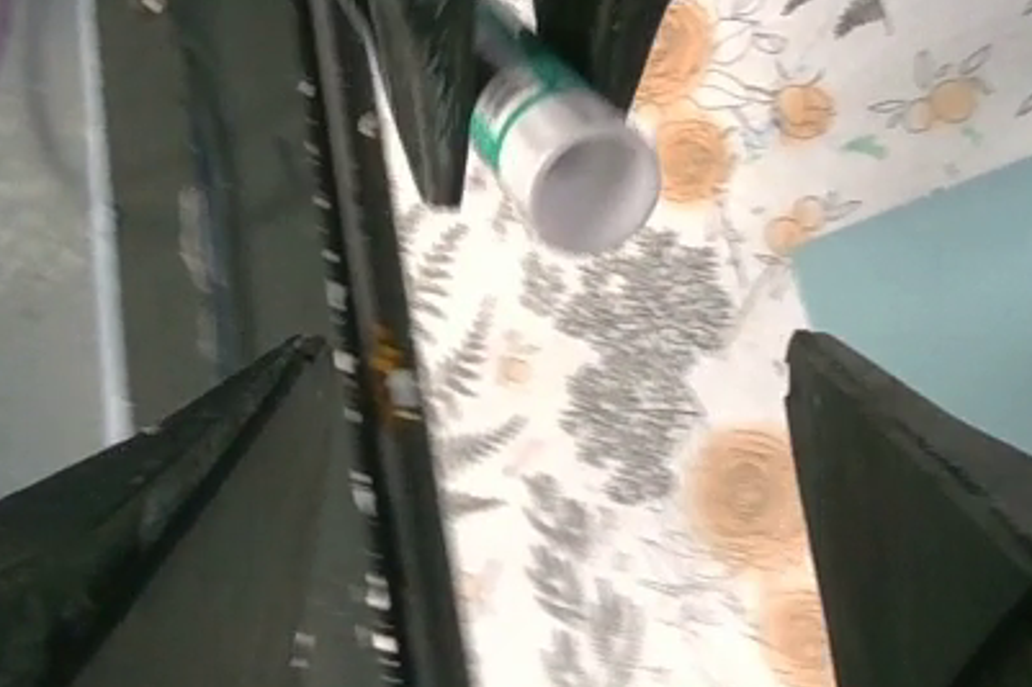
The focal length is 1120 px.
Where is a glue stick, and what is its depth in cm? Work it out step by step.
Position in the image: (564, 153)
Endpoints: (497, 178), (588, 87)
Size in the image = sqrt((588 - 497)^2 + (178 - 87)^2) = 129 px
Physical size: about 1.8 cm
Distance from the camera = focal length * physical size / size in the image = 1120 * 1.8 / 129 = 15.6 cm
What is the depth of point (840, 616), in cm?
12.4
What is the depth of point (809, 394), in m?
0.140
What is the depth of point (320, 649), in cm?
39.2
